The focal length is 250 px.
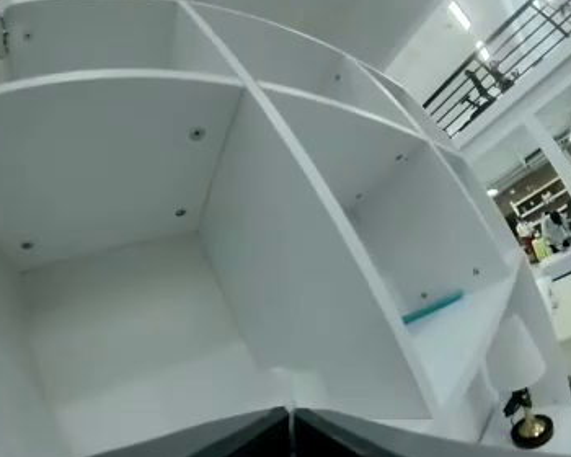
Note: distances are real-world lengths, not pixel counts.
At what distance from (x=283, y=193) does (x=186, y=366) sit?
24.2 centimetres

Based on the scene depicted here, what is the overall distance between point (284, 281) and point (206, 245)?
188 mm

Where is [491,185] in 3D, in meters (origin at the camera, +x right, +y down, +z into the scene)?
(4.220, -1.094, 4.308)

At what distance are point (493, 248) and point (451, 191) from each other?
133mm

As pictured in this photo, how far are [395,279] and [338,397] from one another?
1.375 ft

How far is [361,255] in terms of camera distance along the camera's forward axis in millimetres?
158

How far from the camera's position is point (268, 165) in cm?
21.2

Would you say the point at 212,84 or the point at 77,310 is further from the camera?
the point at 77,310

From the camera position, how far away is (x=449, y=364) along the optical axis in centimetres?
17.8

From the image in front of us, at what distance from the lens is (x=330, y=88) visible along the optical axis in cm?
61.9

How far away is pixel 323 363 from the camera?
19.0cm

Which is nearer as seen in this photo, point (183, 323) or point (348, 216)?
point (183, 323)

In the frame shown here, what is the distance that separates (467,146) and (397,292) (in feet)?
13.644

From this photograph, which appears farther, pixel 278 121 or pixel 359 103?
pixel 359 103

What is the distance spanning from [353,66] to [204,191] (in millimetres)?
500

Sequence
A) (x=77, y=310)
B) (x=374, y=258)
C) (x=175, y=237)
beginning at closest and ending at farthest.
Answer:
1. (x=77, y=310)
2. (x=175, y=237)
3. (x=374, y=258)

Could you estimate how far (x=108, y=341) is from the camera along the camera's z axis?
0.239 m

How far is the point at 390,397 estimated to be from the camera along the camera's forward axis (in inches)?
5.36

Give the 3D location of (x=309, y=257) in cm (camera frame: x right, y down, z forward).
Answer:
(1.8, 2.2, 18.9)

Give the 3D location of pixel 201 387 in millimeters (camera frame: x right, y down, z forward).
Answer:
(-108, 195, 257)

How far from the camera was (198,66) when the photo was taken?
29.4 cm

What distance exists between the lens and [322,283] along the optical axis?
0.180 m

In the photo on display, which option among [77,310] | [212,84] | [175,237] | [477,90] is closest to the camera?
[212,84]
